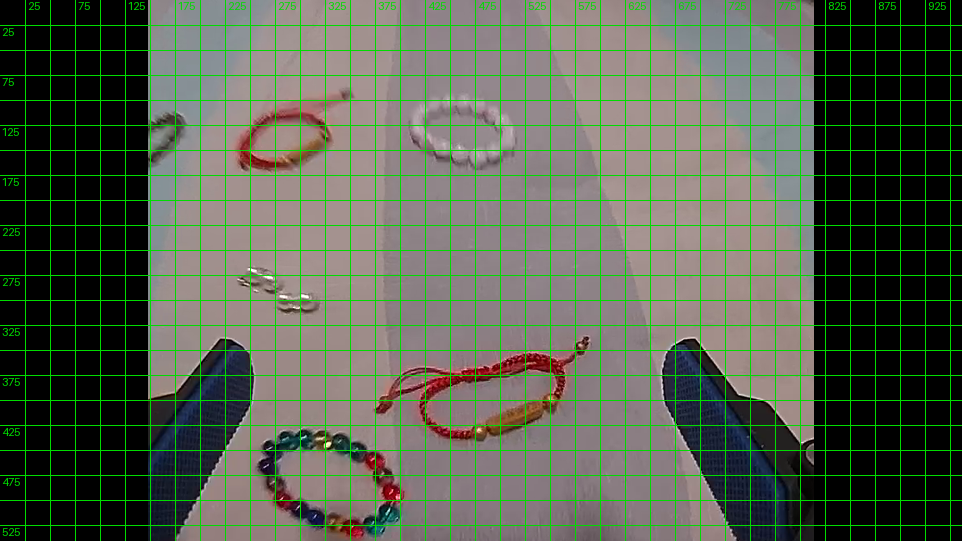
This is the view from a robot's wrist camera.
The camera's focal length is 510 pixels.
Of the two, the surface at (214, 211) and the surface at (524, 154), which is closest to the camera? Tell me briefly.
It looks like the surface at (214, 211) is nearer.
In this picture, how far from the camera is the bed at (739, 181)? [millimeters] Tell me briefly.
Maybe 352 mm.
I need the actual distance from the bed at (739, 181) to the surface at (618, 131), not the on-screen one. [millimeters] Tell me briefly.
I'd say 104 mm.
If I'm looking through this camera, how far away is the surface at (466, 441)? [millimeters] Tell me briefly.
245 mm or so.
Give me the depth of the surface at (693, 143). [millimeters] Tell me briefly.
Maybe 372 mm.
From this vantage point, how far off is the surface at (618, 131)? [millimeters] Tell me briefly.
That's 373 mm.
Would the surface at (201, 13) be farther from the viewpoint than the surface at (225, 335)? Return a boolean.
True
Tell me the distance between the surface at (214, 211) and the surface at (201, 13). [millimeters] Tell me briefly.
Roughly 328 mm in a straight line.
